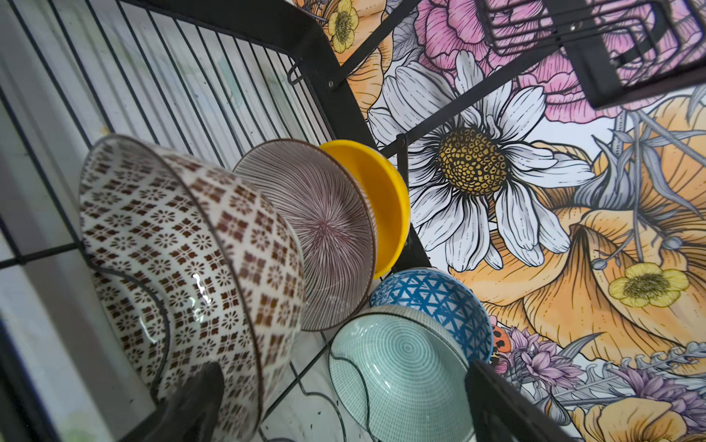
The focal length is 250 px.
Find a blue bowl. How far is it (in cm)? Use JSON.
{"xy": [423, 289], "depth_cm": 27.5}
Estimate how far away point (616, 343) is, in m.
0.339
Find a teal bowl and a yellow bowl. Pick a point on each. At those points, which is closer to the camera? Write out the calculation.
Teal bowl: pixel (408, 358), depth ≈ 23.1 cm
Yellow bowl: pixel (368, 166), depth ≈ 17.9 cm
Depths: 17.9 < 23.1
Answer: yellow bowl
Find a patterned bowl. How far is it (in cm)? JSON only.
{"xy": [192, 246], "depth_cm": 14.2}
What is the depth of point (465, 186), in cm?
37.6
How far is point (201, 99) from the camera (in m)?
0.215
